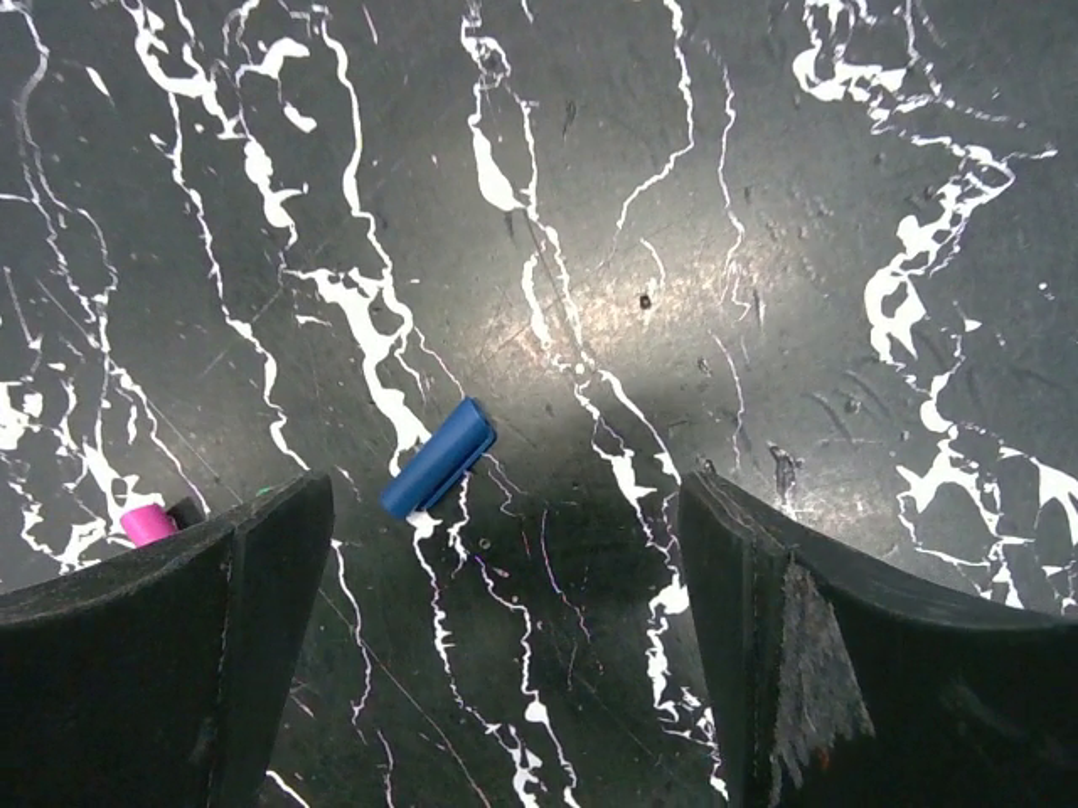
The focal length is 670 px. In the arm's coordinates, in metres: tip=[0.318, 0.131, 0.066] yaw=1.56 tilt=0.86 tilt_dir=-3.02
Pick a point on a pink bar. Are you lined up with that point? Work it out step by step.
Pink bar: pixel (147, 522)
Going straight down, the gripper lands at: (534, 460)
Offset right in the picture ≈ -0.118 m
Offset up in the picture ≈ -0.019 m
Picture right, in the arm's axes = (cos(yaw), sin(yaw)) = (cos(1.56), sin(1.56)) = (0.011, 1.000)
Picture up, in the arm's axes = (-sin(yaw), cos(yaw)) = (-1.000, 0.011)
Move = offset right * picture right + offset up * picture up = -0.118 * (0.011, 1.000) + (-0.019) * (-1.000, 0.011) = (0.018, -0.118) m
Goal = tip + move = (0.318, 0.131) + (0.018, -0.118) = (0.336, 0.013) m
Distance to move = sqrt(0.018^2 + (-0.118)^2) = 0.119 m
Lined up (within 0.02 m)? 0.119 >= 0.02, so no
